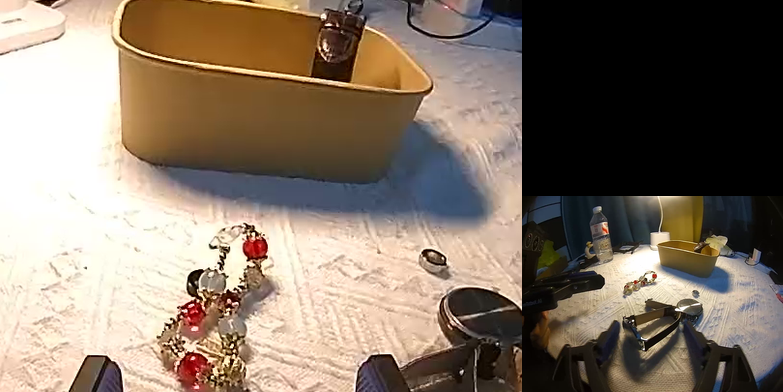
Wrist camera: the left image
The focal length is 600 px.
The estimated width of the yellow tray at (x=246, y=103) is 0.15 metres.
